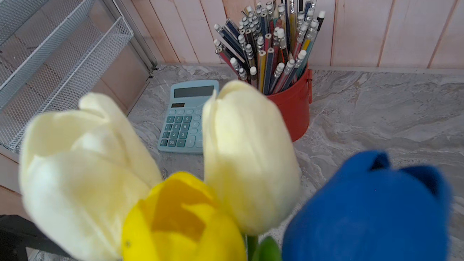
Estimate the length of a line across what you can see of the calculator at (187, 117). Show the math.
True span ≈ 15.8 cm
Edge pixels: (180, 152), (196, 80)
Span in the image = √((196 − 180)² + (152 − 80)²) = 74 px
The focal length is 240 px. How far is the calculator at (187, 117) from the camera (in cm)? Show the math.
Distance = focal length × true span / span in the image = 240 × 15.8 / 74 = 51.2 cm
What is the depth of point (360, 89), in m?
0.40
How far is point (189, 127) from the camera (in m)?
0.48
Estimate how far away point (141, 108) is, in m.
0.61
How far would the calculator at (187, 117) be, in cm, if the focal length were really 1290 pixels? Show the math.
Distance = focal length × true span / span in the image = 1290 × 15.8 / 74 = 275.4 cm
